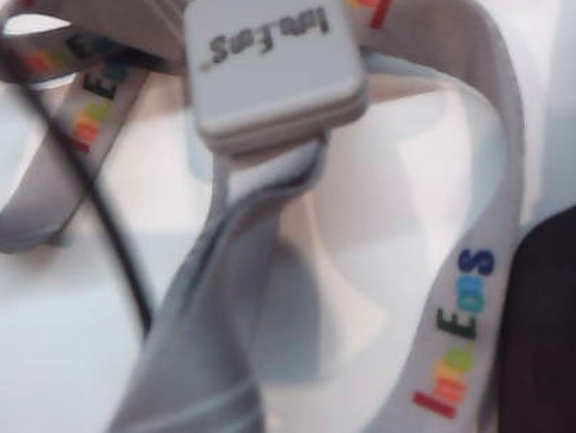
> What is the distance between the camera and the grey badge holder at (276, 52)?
3.6 inches or so.
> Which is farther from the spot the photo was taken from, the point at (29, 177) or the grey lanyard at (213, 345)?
The point at (29, 177) sits farther back.
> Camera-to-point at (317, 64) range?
Depth: 3.5 inches.
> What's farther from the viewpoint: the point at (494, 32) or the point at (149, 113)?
I think the point at (149, 113).
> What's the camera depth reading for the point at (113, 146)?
Roughly 4.9 inches from the viewpoint.
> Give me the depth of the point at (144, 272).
It's about 4.5 inches away.
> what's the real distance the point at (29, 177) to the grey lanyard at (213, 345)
My estimate is 2.2 inches.
